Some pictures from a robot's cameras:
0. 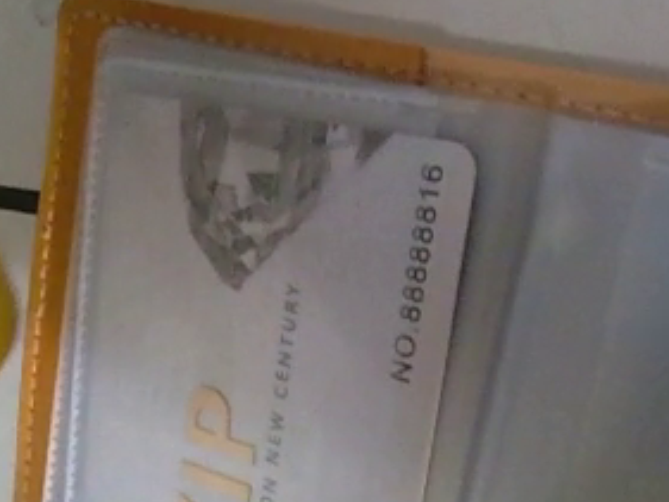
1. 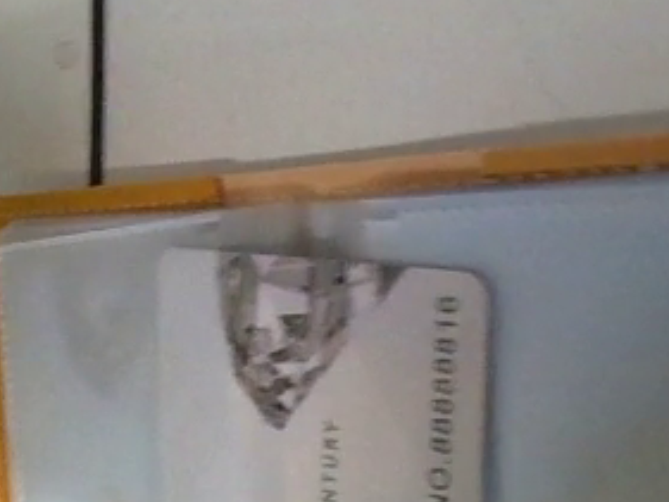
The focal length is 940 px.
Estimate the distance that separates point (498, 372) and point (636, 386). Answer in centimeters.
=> about 1.6 centimetres
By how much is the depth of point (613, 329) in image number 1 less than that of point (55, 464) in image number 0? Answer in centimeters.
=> 4.9 centimetres
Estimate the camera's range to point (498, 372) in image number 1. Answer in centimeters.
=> about 10.3 centimetres
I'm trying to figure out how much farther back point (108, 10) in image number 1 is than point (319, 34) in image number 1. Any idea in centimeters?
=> about 2.7 centimetres
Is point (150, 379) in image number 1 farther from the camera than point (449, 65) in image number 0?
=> yes
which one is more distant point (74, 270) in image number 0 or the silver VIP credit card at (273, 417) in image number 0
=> point (74, 270) in image number 0
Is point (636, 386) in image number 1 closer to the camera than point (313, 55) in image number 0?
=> yes
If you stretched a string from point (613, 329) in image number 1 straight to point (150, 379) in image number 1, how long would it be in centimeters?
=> about 7.0 centimetres
